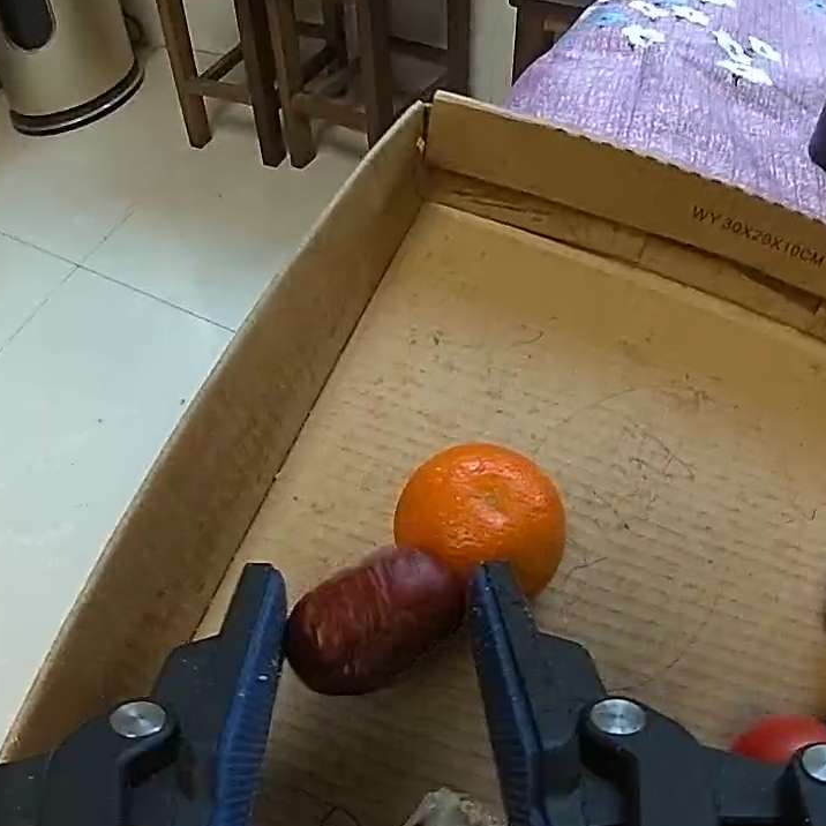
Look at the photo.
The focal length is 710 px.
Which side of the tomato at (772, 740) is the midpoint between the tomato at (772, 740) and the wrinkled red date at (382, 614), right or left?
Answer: left
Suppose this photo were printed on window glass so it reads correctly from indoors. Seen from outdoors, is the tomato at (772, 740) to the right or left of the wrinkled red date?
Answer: left
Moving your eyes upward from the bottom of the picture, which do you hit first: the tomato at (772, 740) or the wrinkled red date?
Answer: the tomato
